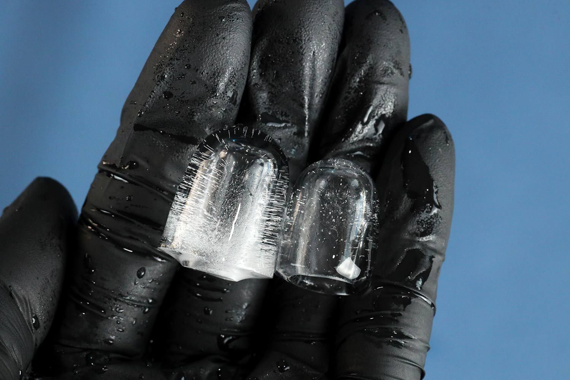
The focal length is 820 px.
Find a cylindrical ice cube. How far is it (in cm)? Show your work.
Location: (230, 206)
Edges: (211, 273), (252, 129)
Size in the image = √((252 − 211)² + (273 − 129)²) = 150 px
Actual size ≈ 3.3 cm
Distance from the camera = focal length × actual size / size in the image = 820 × 3.3 / 150 = 18.0 cm
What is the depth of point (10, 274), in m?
0.20
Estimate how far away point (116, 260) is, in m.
0.22
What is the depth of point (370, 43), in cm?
23.6
